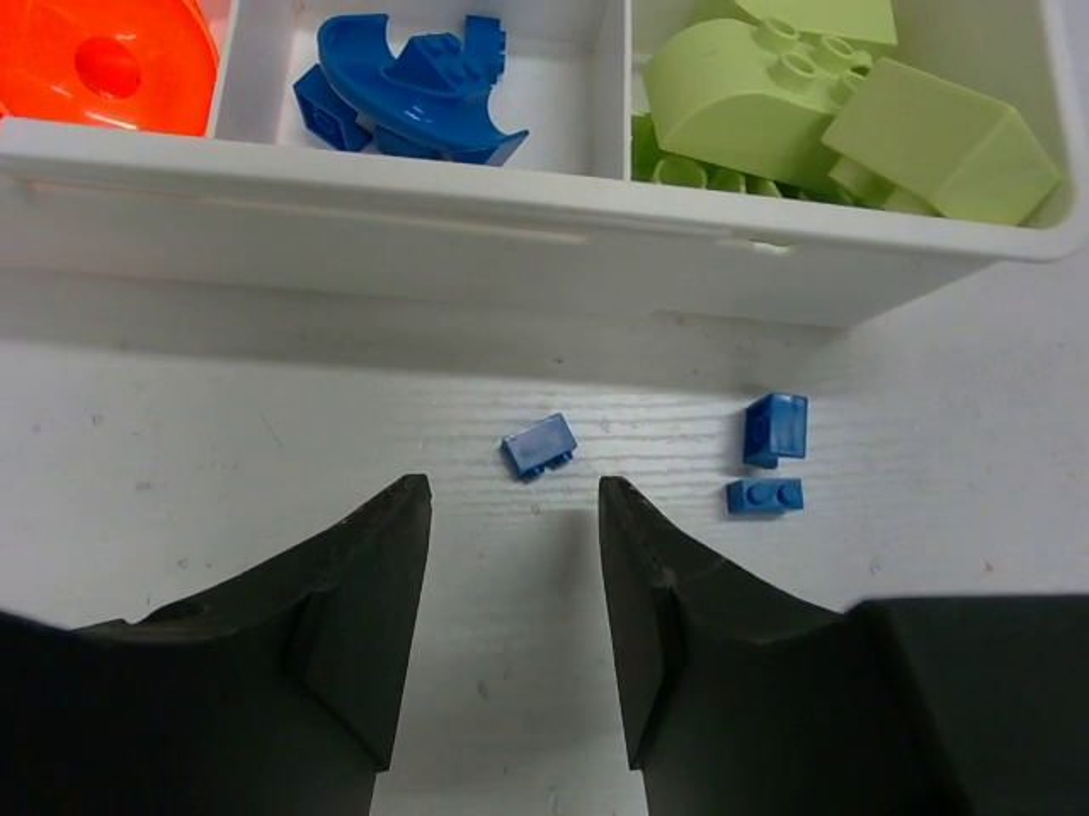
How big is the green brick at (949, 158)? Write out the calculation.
Actual span ~ 4.4 cm
Edges: (839, 117), (1045, 195)
Span in the image = sqrt((1045 - 839)**2 + (195 - 117)**2) = 220 px
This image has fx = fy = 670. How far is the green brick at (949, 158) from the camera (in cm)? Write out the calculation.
Depth = focal length * actual span / span in the image = 670 * 4.4 / 220 = 13.4 cm
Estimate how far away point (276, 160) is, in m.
0.110
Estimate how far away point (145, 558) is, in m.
0.151
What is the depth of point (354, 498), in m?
0.160
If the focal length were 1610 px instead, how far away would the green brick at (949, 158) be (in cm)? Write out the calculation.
Depth = focal length * actual span / span in the image = 1610 * 4.4 / 220 = 32.2 cm
